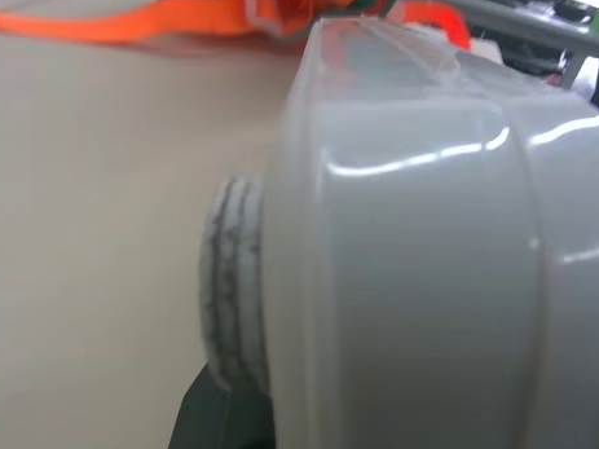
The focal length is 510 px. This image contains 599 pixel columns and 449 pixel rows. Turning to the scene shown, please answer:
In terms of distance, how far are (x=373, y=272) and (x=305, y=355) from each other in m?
0.01

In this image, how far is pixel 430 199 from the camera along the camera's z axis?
5.4cm

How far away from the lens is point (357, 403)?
0.168ft

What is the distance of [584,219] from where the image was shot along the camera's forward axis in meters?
0.05

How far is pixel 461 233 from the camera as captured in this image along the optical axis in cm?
5.2

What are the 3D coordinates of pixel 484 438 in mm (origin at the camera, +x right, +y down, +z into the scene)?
(19, 23, 52)

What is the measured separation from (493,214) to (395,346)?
0.057ft

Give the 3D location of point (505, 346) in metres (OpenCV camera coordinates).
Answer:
(0.021, 0.012, 0.051)

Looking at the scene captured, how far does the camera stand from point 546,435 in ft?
0.17

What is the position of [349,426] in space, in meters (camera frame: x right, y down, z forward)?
(0.005, 0.021, 0.052)

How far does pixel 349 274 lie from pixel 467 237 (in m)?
0.01

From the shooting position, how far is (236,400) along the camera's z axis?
64 mm

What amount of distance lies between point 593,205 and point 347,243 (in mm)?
28

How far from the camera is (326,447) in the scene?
5.3 centimetres

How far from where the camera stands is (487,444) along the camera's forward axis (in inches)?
2.06

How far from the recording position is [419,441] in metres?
0.05
